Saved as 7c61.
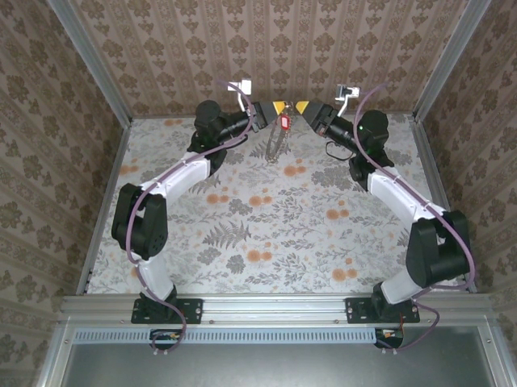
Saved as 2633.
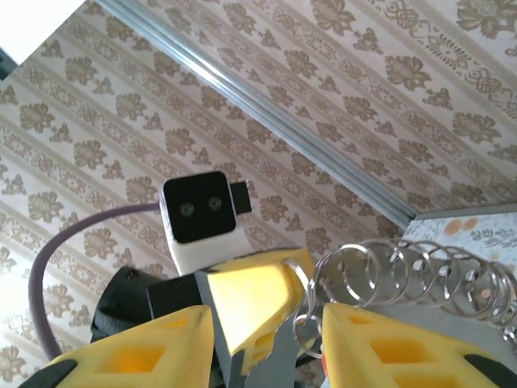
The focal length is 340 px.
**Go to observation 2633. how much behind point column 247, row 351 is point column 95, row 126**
Approx. 616 mm

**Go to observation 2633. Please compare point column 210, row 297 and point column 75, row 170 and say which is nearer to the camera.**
Point column 210, row 297

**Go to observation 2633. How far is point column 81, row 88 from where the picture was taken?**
Approx. 755 mm

